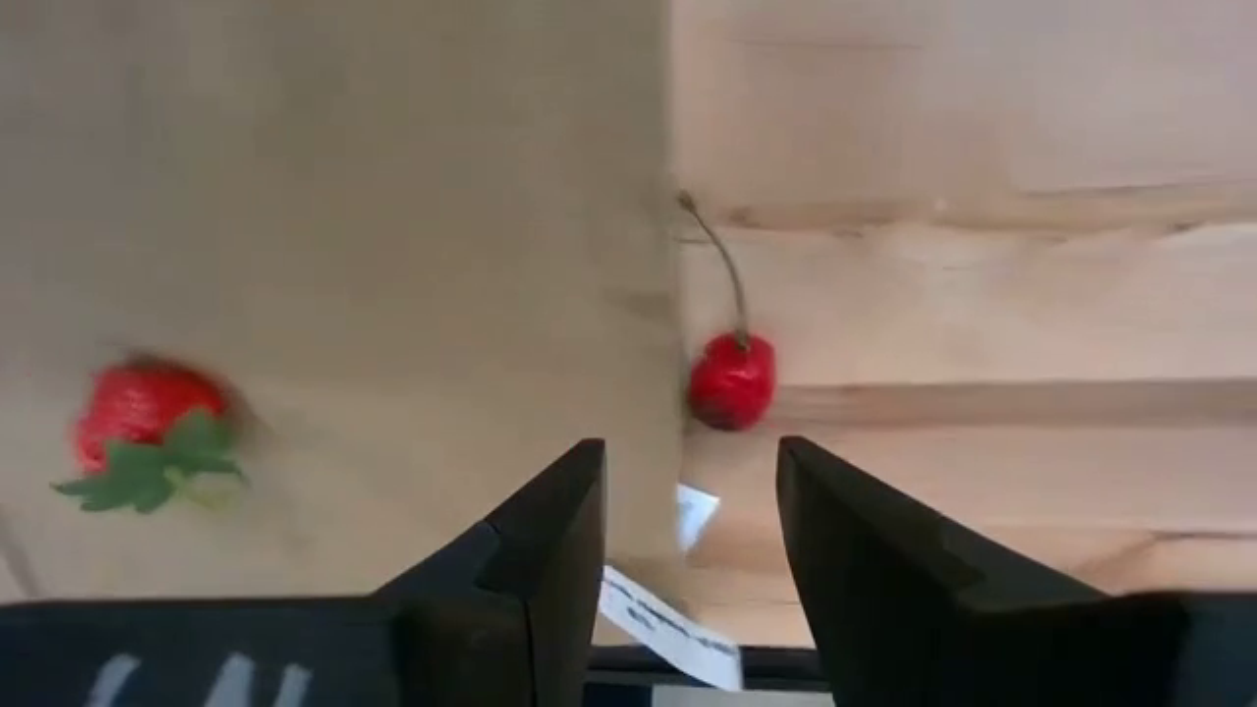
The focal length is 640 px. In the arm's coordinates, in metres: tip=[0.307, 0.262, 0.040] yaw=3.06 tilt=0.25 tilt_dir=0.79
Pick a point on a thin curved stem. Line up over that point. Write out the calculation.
Thin curved stem: pixel (682, 197)
Spot straight below the gripper: (716, 355)
Offset right in the picture ≈ -0.010 m
Offset up in the picture ≈ 0.030 m
Picture right, in the arm's axes = (cos(yaw), sin(yaw)) = (cos(3.06), sin(3.06)) = (-0.997, 0.082)
Picture up, in the arm's axes = (-sin(yaw), cos(yaw)) = (-0.082, -0.997)
Move = offset right × picture right + offset up × picture up = -0.010 × (-0.997, 0.082) + 0.030 × (-0.082, -0.997) = (0.008, -0.031) m
New position = tip + move = (0.307, 0.262) + (0.008, -0.031) = (0.315, 0.231) m
Length of the move = √(0.008² + (-0.031)²) = 0.032 m
Lined up before the move (within 0.02 m)? 0.032 ≥ 0.02, so no
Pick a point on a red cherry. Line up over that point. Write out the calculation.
Red cherry: pixel (735, 370)
Spot straight below the gripper: (716, 355)
Offset right in the picture ≈ 0.004 m
Offset up in the picture ≈ -0.002 m
Picture right, in the arm's axes = (cos(yaw), sin(yaw)) = (cos(3.06), sin(3.06)) = (-0.997, 0.082)
Picture up, in the arm's axes = (-sin(yaw), cos(yaw)) = (-0.082, -0.997)
Move = offset right × picture right + offset up × picture up = 0.004 × (-0.997, 0.082) + (-0.002) × (-0.082, -0.997) = (-0.004, 0.002) m
New position = tip + move = (0.307, 0.262) + (-0.004, 0.002) = (0.303, 0.264) m
Length of the move = √((-0.004)² + 0.002²) = 0.004 m
Lined up before the move (within 0.02 m)? 0.004 < 0.02, so yes
